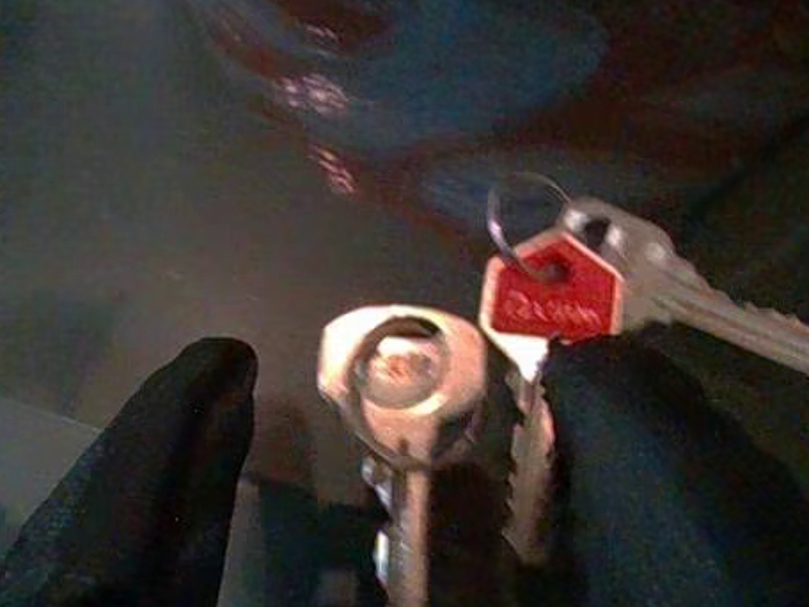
> How wide is the red key located at <572, 304>, so I know how far to open the claw? A rough figure will do.
2 cm
> Camera distance of the red key located at <572, 304>? A rough figure will do.
11 cm
